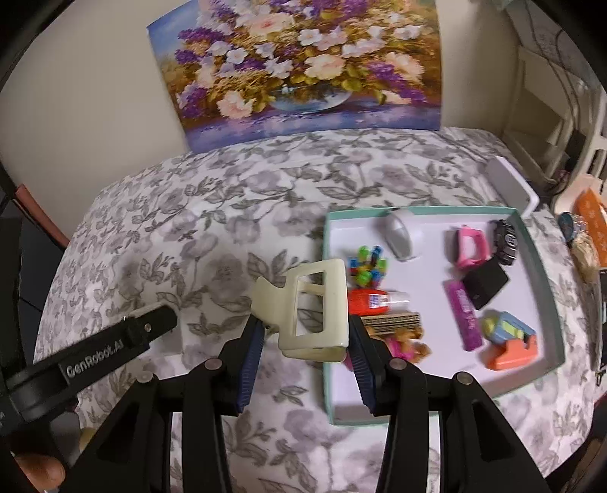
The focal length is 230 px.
[request] Tell me how far into the scene the spot at 304,234 sits, measured from the camera.
(A) 664mm
(B) 984mm
(C) 448mm
(D) 302mm
[reply] D
[request] Tell me how far into the scene the spot at 360,183 sits, measured from the camera.
(A) 334mm
(B) 475mm
[reply] A
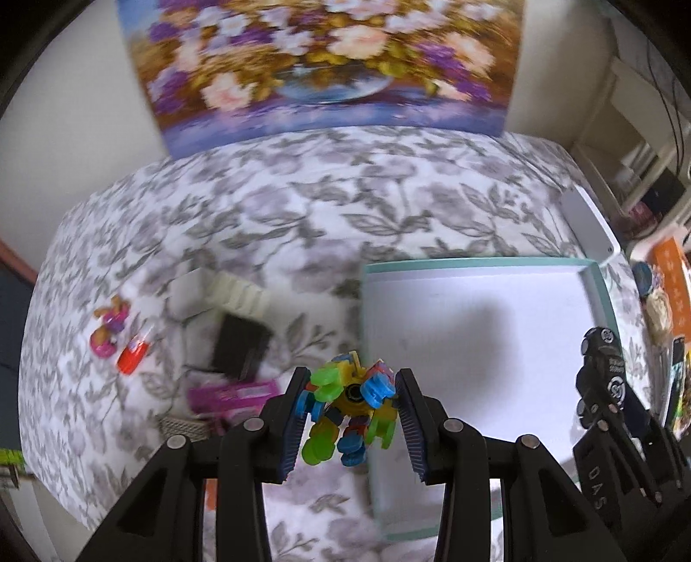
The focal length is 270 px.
[request] Tell me how far into the scene the spot at 345,403 sits, measured from the camera.
(A) 48mm
(B) 106mm
(C) 71mm
(D) 157mm
[reply] B
[request] Tell me how far into the scene the spot at 283,452 sits, measured from the camera.
(A) 67mm
(B) 32mm
[reply] A
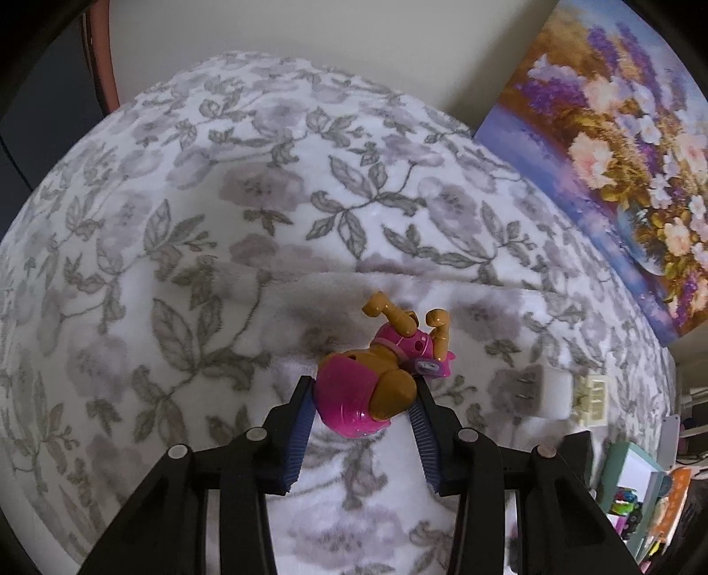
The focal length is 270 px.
[request] Tell me how far into the scene the spot at 253,425 sits, measured from the camera.
(A) 85mm
(B) 139mm
[reply] B
[request] Tell me how far into the scene the spot at 162,400 sits, measured from the camera.
(A) 85mm
(B) 196mm
(C) 296mm
(D) 129mm
[reply] D
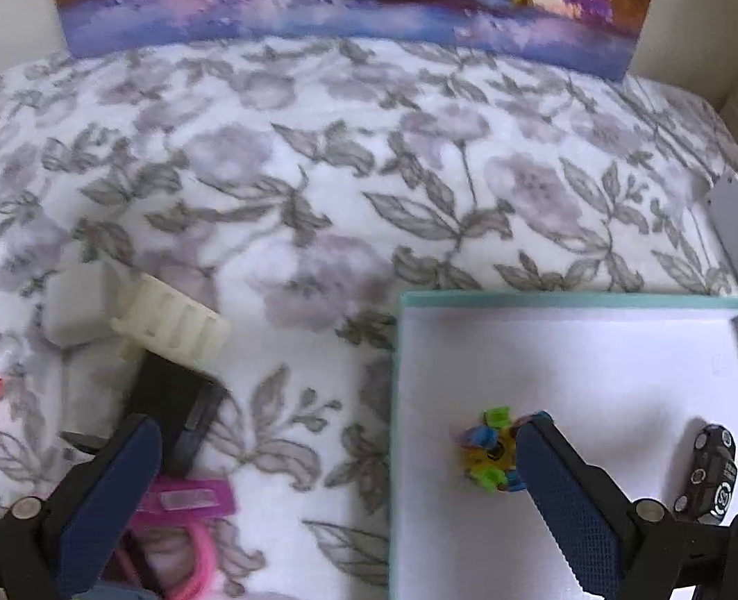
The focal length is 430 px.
[request] Tell me how far into the scene the spot at 657,60 sits, measured from the camera.
(A) 671mm
(B) 368mm
(C) 1221mm
[reply] B
[request] Tell me how far into the scene the spot at 258,273 sits, measured from the camera.
(A) 483mm
(B) 232mm
(C) 1002mm
[reply] B
